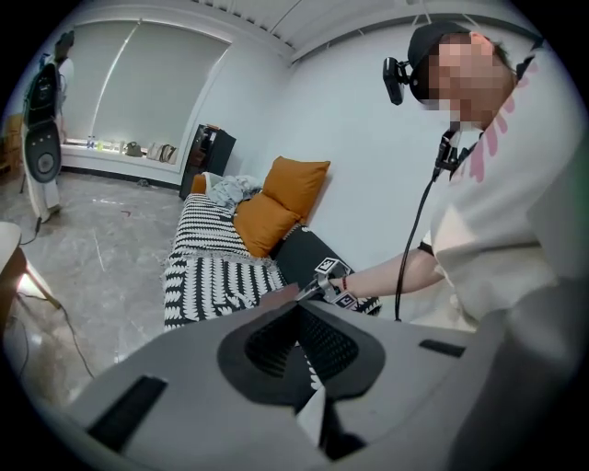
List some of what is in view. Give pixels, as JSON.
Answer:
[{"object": "blinds", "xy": [147, 101]}]

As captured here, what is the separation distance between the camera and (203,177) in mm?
1165

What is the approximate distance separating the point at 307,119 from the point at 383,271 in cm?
125.8

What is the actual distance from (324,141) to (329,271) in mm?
837

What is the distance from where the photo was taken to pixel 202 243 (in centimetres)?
66.0

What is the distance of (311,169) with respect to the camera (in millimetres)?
719

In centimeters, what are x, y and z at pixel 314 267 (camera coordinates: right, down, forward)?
(9.8, 16.5, 66.0)

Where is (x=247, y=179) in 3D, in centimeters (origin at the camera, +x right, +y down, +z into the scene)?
(-44.9, -51.3, 124.3)

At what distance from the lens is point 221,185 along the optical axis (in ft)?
3.848

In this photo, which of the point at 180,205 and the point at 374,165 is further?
the point at 180,205

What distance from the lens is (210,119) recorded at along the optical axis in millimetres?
1454

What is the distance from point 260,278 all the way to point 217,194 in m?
0.930

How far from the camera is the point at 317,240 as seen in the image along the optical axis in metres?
0.733

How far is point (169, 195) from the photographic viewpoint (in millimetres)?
1530

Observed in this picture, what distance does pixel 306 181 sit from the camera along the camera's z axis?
2.394 feet

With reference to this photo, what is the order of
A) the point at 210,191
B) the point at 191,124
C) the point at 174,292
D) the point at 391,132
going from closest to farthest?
the point at 174,292 < the point at 391,132 < the point at 210,191 < the point at 191,124

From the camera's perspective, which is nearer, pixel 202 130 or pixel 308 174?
pixel 308 174

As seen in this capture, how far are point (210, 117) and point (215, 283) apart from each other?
89.00 inches
